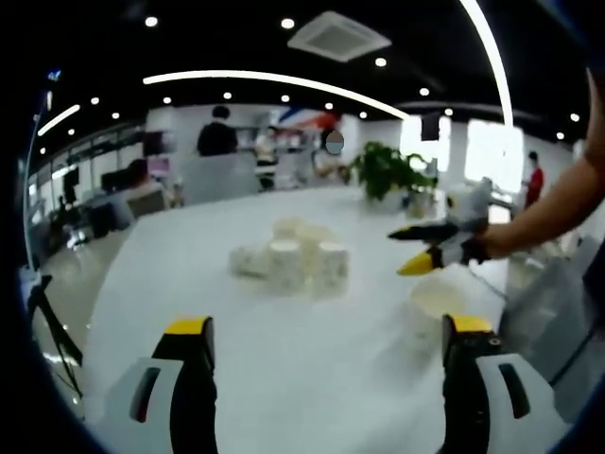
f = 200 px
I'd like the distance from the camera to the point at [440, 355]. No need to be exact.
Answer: It's roughly 20 centimetres from the lens.
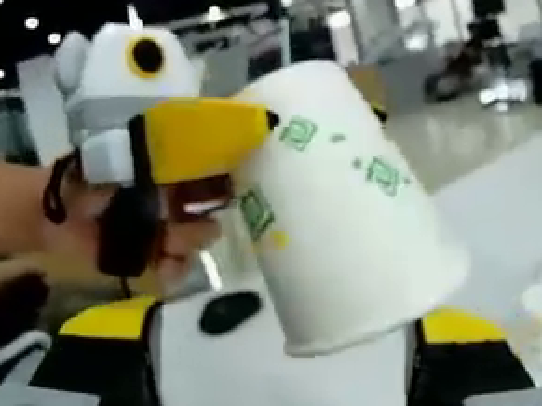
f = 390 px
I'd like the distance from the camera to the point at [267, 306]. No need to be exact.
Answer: It's roughly 58 centimetres from the lens.
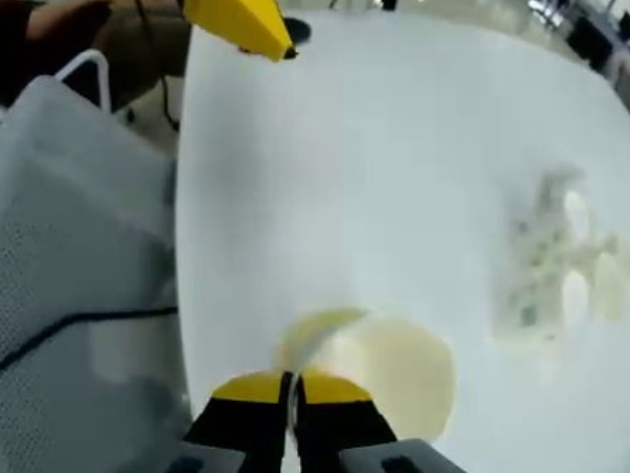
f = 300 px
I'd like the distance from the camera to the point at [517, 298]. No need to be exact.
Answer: It's roughly 22 centimetres from the lens.
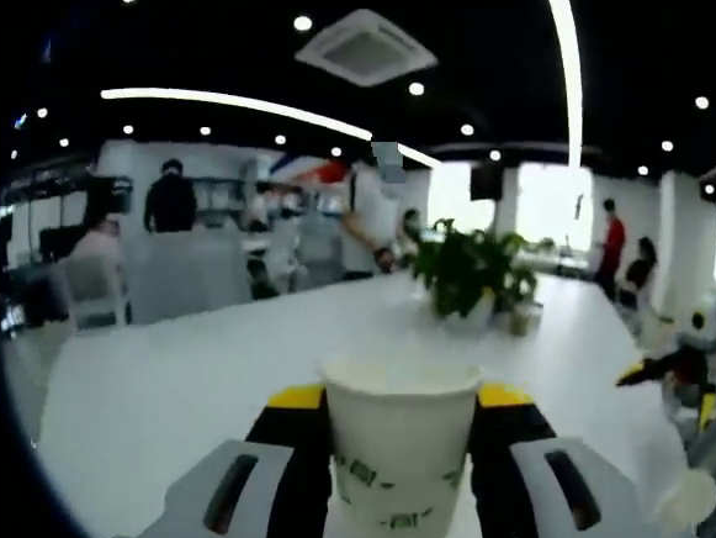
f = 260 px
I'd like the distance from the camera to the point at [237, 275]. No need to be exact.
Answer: It's roughly 87 centimetres from the lens.
